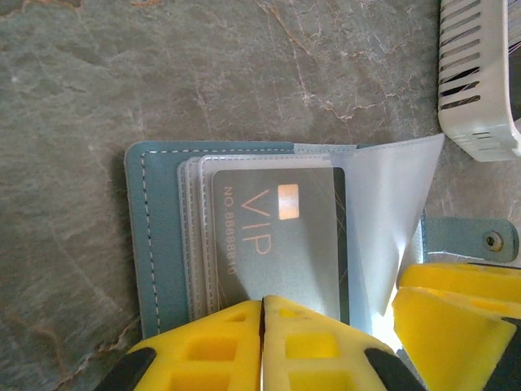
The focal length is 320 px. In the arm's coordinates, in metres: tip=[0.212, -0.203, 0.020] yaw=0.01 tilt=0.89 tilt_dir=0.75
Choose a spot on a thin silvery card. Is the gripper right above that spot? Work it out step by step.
Thin silvery card: at (281, 239)
Going straight down, the gripper lands at: (235, 307)
Error right in the picture: about 0.009 m
Error up in the picture: about 0.021 m
Picture right, in the arm's axes = (cos(yaw), sin(yaw)) = (cos(0.01), sin(0.01)) = (1.000, 0.010)
Picture up, in the arm's axes = (-sin(yaw), cos(yaw)) = (-0.010, 1.000)
Move = error right * picture right + error up * picture up = 0.009 * (1.000, 0.010) + 0.021 * (-0.010, 1.000) = (0.009, 0.021) m
New position = tip + move = (0.212, -0.203) + (0.009, 0.021) = (0.221, -0.182) m
Distance to move = sqrt(0.009^2 + 0.021^2) = 0.023 m
Lined up (within 0.02 m)? 0.023 >= 0.02, so no
